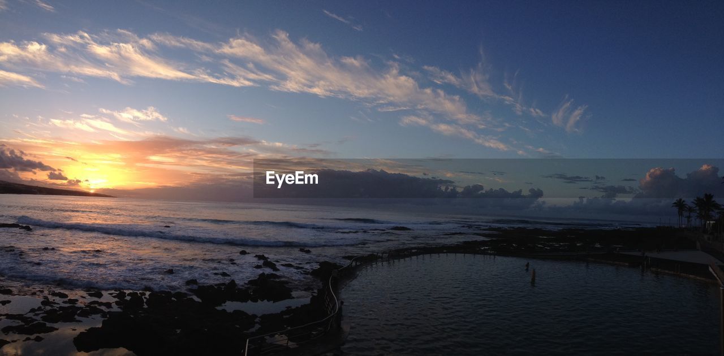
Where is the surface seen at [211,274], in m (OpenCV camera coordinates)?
(-13.74, 8.79, 33.91)

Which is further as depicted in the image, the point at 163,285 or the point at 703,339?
the point at 163,285

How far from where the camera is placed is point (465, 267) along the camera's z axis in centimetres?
4025

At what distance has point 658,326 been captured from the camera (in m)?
20.9

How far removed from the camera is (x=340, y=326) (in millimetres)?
18922

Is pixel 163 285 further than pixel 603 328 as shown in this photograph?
Yes

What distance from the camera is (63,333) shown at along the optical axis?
1831cm

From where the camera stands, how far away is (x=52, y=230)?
6488 cm

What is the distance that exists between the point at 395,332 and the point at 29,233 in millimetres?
66477

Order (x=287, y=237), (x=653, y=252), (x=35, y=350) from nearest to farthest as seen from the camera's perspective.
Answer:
(x=35, y=350), (x=653, y=252), (x=287, y=237)

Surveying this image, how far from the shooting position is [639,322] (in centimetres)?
2159

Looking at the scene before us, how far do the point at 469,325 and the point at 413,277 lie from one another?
13444 millimetres

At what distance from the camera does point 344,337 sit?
58.2 feet

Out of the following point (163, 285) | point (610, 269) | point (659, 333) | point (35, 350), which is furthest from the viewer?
point (610, 269)

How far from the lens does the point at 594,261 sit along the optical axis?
4519 cm

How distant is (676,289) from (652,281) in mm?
3427

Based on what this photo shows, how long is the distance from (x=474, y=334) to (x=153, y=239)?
56878 mm

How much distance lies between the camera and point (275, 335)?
17906 mm

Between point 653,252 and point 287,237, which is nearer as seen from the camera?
point 653,252

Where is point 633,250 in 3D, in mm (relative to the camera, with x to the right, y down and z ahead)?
(39475, 10579, 54156)

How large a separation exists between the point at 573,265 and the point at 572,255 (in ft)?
24.1

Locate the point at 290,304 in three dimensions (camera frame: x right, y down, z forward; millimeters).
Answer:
(-4765, 8457, 24781)

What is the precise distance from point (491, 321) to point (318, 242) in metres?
46.7
